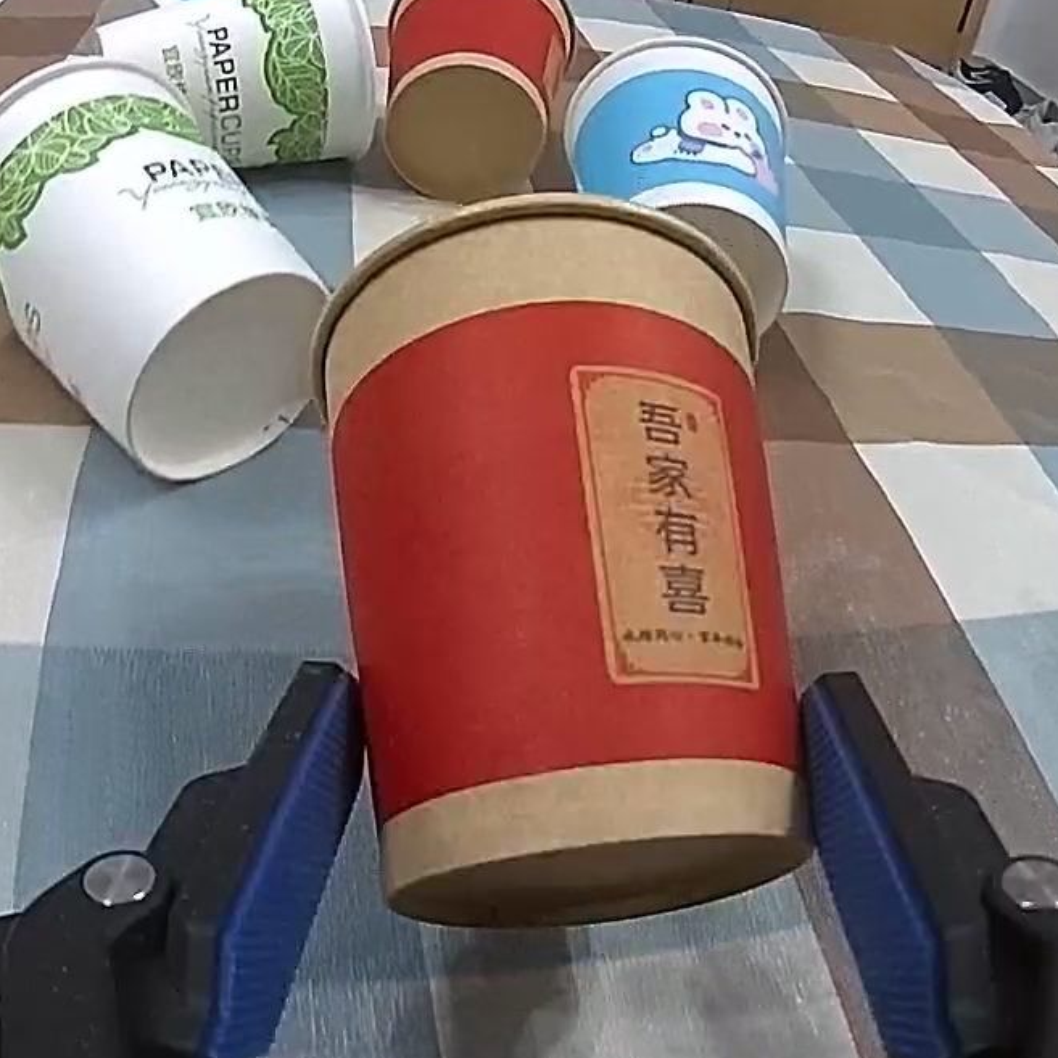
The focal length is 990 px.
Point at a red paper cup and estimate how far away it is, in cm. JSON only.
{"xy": [566, 546], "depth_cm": 11.4}
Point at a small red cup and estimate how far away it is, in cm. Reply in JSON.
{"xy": [475, 71], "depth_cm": 32.8}
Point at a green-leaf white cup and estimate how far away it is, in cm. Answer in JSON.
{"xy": [128, 264], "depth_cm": 19.9}
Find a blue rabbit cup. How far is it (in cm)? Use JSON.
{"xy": [685, 153], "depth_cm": 28.5}
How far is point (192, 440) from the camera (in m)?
0.221
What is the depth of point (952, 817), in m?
0.089
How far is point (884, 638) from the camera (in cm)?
23.8
